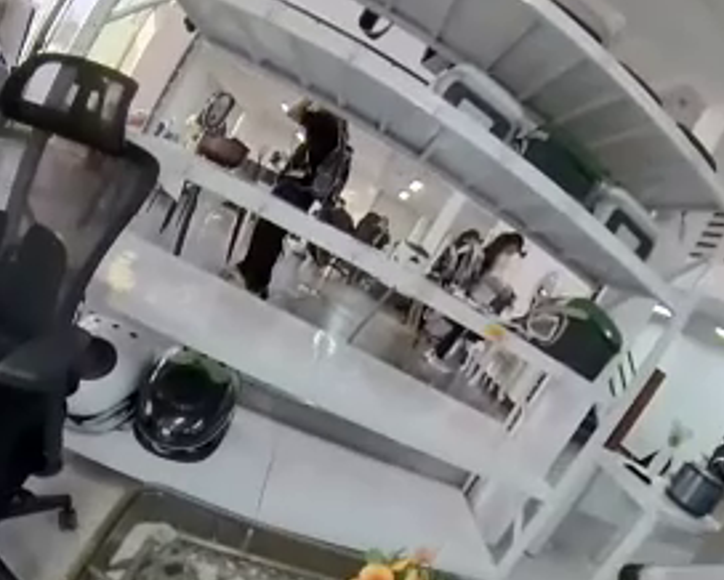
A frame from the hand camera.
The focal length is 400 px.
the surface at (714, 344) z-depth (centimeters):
397
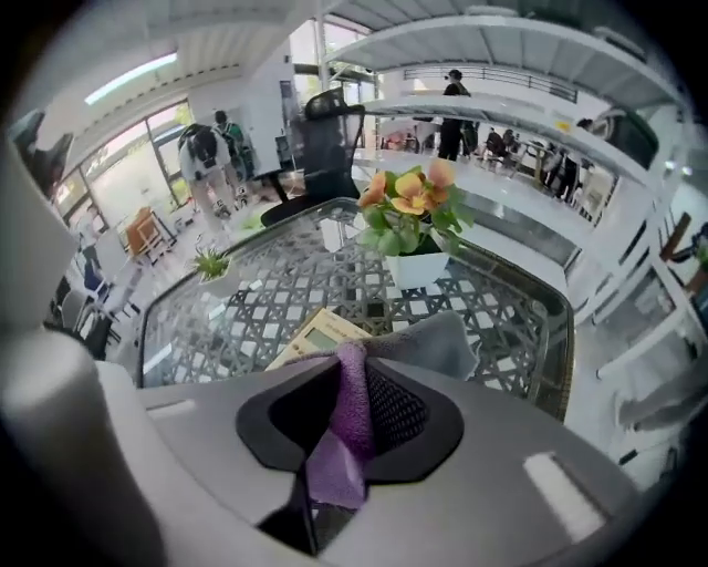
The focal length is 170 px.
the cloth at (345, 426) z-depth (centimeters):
8
